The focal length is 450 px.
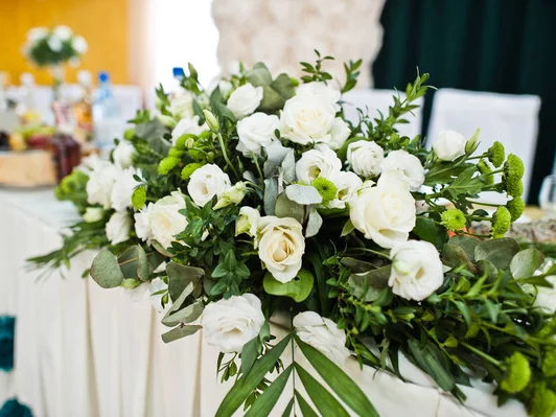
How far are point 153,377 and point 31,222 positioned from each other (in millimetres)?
513

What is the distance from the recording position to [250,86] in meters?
0.69

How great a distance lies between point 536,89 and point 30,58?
5.55m

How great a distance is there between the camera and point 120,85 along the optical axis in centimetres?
626

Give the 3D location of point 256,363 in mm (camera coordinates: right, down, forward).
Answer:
(-24, 177, 511)

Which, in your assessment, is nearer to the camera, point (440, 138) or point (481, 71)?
point (440, 138)

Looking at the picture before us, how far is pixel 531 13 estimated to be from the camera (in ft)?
8.85

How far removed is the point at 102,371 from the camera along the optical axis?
0.96m

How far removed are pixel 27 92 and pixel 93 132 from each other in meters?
2.81

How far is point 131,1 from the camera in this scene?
18.7ft

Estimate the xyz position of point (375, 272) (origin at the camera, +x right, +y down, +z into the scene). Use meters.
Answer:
(0.11, 0.07, 0.50)

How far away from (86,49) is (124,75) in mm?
736

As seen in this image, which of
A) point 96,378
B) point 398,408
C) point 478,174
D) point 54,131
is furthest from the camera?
point 54,131

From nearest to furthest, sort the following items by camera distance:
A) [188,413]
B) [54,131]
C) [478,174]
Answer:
[478,174], [188,413], [54,131]

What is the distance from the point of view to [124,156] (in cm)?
87

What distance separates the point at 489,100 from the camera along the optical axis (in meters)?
1.87

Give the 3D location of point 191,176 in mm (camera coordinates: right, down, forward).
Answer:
(-110, -41, 568)

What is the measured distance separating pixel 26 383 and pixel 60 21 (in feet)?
22.3

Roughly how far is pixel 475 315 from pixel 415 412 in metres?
0.14

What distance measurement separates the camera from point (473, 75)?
3077 mm

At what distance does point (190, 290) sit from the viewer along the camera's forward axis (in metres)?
0.53

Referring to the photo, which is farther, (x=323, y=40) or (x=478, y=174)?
(x=323, y=40)

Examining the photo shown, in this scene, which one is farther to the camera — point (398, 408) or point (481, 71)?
point (481, 71)
